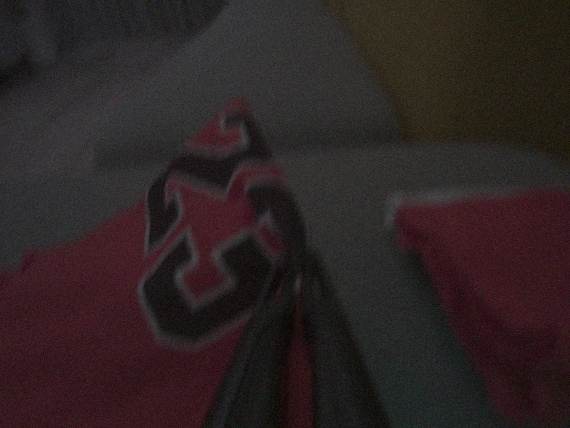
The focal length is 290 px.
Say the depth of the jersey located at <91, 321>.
0.120 m
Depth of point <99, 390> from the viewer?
0.112 m
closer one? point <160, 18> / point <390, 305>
Point <390, 305>
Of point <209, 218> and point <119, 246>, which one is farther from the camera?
Point <119, 246>
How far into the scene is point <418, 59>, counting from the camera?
0.505 m
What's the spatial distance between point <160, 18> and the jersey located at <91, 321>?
3.749 m
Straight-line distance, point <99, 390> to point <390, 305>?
0.152 m
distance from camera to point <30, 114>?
1.693 m
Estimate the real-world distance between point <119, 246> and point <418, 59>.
0.552 m
